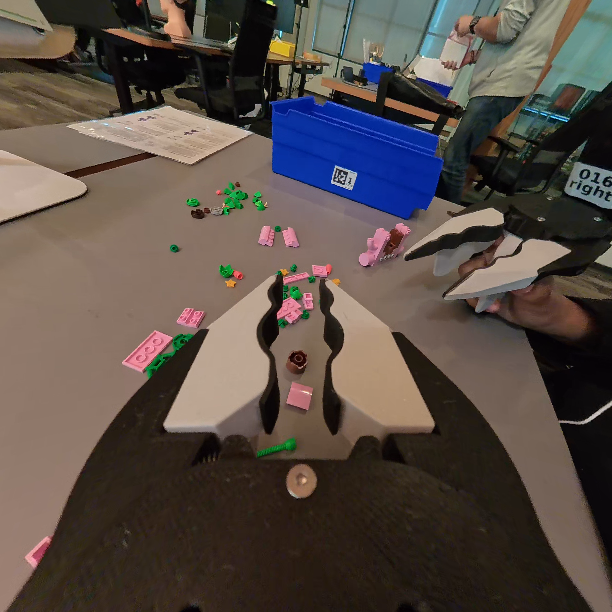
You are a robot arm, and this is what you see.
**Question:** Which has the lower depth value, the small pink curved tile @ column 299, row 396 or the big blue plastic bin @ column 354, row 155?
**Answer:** The small pink curved tile sits closer.

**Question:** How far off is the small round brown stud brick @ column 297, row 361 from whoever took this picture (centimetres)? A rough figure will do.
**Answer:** About 20 centimetres from the camera.

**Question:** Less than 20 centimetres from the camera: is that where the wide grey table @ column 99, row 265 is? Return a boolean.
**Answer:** False

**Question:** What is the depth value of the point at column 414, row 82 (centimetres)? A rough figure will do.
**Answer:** Somewhere near 132 centimetres.

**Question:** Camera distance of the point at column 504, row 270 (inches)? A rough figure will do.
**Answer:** Roughly 7 inches from the viewpoint.

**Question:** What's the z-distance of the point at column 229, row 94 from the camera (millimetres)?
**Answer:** 1908 millimetres or so.

